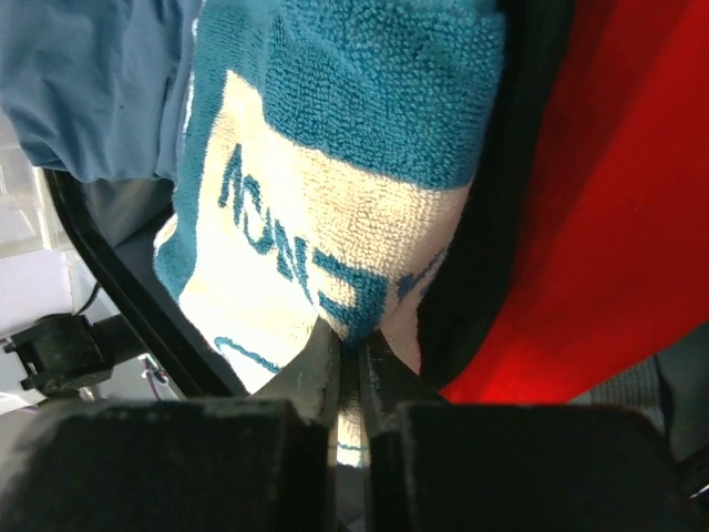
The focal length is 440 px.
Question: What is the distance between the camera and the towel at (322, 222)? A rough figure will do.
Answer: 11 cm

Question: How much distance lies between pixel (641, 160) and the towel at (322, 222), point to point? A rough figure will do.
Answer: 8 cm

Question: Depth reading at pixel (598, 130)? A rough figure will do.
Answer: 11 cm

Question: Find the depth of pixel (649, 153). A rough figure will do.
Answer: 10 cm

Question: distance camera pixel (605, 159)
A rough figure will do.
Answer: 11 cm

